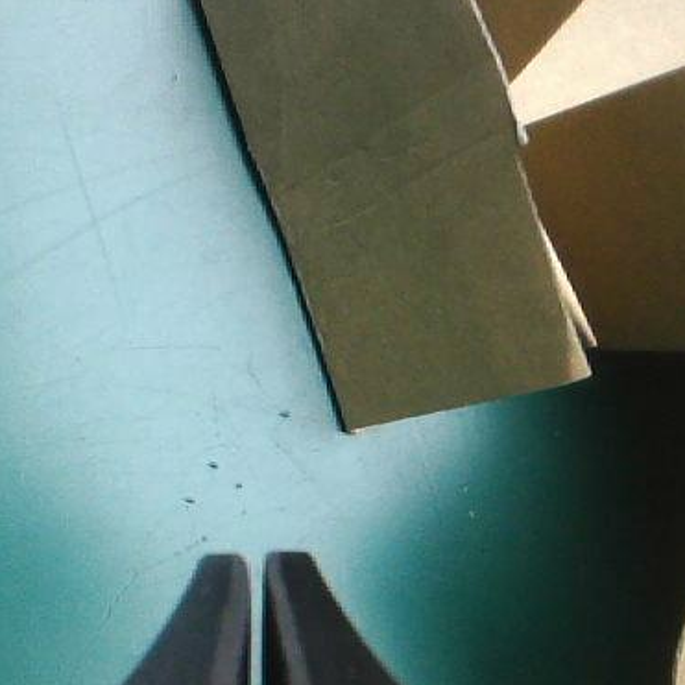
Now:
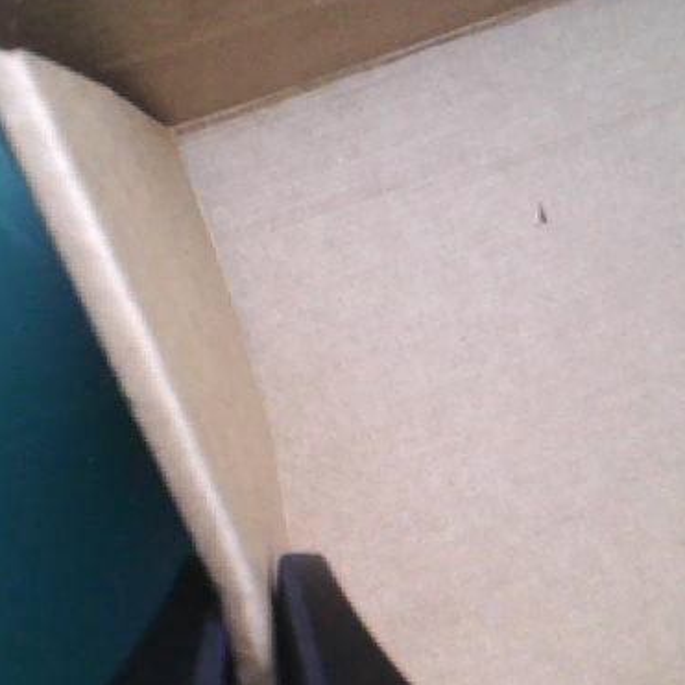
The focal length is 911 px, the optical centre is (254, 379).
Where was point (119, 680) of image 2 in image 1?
on the gripper
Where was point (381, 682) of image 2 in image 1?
on the gripper
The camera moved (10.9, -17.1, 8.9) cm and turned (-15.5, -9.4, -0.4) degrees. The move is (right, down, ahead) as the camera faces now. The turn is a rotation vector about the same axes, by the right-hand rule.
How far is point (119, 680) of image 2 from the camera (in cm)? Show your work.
Same point in image 1: it moves with the camera, so can't triangulate
Depth by eye ≈ 8.5 cm
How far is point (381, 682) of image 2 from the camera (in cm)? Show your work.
Same point in image 1: it moves with the camera, so can't triangulate
Depth by eye ≈ 8.5 cm
